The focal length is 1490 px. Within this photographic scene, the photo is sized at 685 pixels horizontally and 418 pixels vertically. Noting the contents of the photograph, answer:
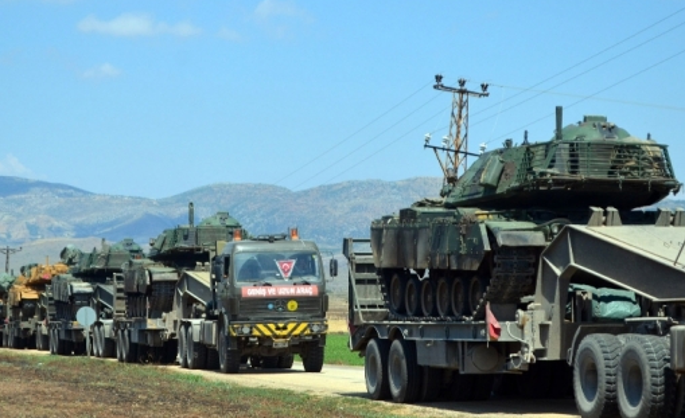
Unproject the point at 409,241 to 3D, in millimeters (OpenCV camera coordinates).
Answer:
(1052, 506, 23269)

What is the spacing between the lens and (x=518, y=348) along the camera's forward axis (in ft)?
67.3

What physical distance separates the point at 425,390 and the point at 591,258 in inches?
186

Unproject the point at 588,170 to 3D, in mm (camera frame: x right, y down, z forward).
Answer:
(3420, -542, 20709)

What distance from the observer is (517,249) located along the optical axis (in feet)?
65.5

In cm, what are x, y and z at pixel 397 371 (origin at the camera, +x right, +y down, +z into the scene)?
(85, 250, 2286)

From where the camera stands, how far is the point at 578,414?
19.6 meters

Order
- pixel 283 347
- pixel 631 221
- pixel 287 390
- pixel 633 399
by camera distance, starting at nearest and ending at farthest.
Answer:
1. pixel 633 399
2. pixel 631 221
3. pixel 287 390
4. pixel 283 347

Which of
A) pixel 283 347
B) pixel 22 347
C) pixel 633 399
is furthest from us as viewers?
pixel 22 347

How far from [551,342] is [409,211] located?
455cm

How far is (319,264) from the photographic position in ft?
105

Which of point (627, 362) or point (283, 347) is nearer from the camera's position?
point (627, 362)

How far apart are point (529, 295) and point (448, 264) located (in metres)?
1.66

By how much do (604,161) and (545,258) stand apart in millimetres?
1901

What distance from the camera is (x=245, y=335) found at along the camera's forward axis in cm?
3131

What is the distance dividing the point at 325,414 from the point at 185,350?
16631mm

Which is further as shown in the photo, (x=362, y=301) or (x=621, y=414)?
(x=362, y=301)

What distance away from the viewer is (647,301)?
720 inches

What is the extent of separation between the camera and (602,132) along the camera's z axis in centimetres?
2108

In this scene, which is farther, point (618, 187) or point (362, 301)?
point (362, 301)

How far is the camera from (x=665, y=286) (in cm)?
1709

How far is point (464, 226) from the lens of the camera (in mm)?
20986

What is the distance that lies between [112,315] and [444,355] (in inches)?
1021
